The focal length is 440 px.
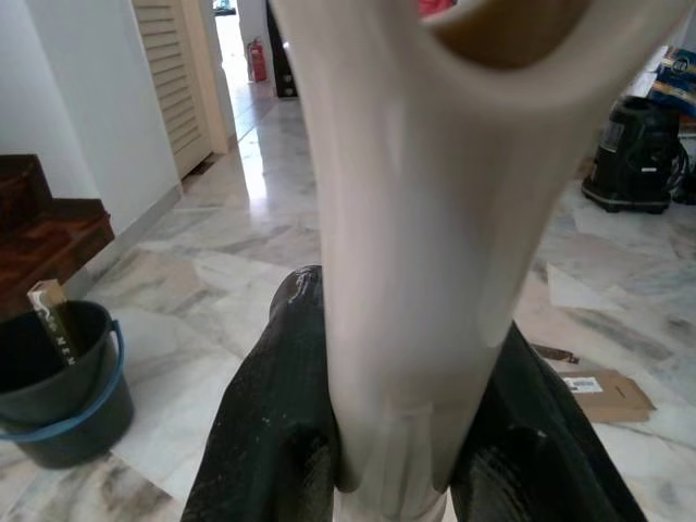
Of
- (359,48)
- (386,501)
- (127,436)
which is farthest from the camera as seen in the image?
(127,436)

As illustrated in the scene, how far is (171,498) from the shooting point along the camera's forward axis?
2.888 feet

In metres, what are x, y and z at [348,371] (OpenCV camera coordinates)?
(0.000, 0.014, 0.056)

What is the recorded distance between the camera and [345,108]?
46mm

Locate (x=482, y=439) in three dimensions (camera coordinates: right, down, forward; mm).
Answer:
(17, 24, 59)

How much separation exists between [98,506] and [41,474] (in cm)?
17.4

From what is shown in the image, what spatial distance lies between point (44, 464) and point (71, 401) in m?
0.18

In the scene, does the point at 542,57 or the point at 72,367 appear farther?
the point at 72,367

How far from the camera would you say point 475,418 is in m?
0.06

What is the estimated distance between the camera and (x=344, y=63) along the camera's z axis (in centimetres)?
4.3

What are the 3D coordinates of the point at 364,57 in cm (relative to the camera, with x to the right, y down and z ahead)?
(0.1, -1.9, 4.3)

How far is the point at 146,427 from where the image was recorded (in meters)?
1.01

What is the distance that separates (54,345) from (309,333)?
1.11 m

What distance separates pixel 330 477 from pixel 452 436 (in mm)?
18

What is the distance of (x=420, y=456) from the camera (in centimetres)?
6.2

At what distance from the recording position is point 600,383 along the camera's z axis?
41.64 inches

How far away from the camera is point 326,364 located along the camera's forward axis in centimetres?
6.1

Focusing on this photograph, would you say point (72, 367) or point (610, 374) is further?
point (610, 374)

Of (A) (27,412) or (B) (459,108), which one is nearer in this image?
(B) (459,108)

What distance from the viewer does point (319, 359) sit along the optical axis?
6.2 cm

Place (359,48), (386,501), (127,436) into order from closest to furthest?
(359,48) < (386,501) < (127,436)

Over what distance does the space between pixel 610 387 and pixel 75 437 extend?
1.17m
